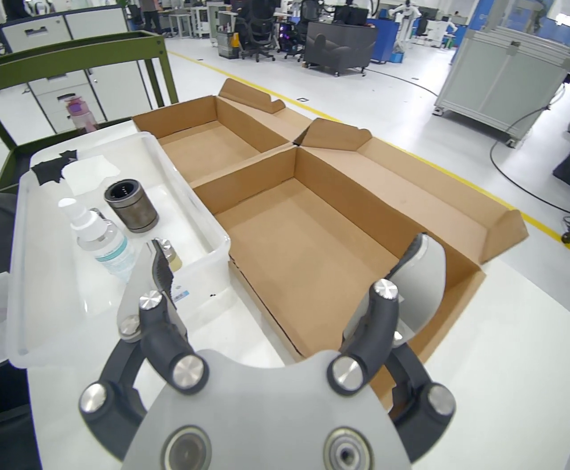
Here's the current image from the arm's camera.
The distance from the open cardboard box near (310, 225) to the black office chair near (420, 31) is 8.428 m.
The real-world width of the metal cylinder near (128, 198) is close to 0.049 m.
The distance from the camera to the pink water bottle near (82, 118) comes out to 0.730 m.
